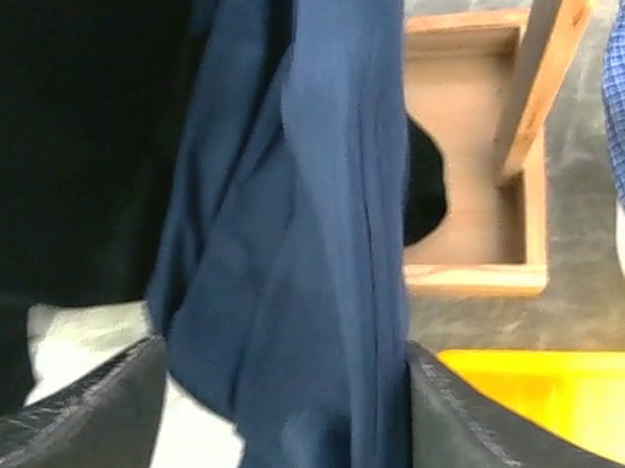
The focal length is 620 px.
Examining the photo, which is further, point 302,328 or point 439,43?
point 439,43

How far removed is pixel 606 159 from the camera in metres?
0.540

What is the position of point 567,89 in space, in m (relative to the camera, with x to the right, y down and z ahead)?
(0.227, -0.129, 0.564)

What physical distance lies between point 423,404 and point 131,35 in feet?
1.342

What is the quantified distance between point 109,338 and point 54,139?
0.234 m

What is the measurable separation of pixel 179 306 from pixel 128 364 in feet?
1.261

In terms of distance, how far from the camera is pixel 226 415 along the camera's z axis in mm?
511

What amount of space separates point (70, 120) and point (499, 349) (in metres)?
0.375

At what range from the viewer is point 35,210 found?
414mm

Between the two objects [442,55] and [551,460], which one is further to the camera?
[442,55]

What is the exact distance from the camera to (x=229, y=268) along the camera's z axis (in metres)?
0.478

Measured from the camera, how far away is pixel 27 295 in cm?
42.2

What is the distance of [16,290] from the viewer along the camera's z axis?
0.412 metres

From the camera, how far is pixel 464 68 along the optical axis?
0.573 metres

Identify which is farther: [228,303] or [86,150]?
[228,303]

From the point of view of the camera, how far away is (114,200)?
48.5 cm

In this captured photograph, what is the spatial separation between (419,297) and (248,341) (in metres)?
0.157

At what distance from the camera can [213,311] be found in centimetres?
48.3

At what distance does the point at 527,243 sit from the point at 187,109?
0.277 m

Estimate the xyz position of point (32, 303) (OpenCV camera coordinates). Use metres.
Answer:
(-0.198, 0.049, 0.430)

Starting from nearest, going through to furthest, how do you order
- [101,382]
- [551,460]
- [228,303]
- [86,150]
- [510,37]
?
[551,460]
[101,382]
[86,150]
[228,303]
[510,37]

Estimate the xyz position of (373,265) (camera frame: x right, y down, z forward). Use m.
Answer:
(0.012, 0.007, 0.127)

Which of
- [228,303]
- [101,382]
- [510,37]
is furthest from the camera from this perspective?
[510,37]
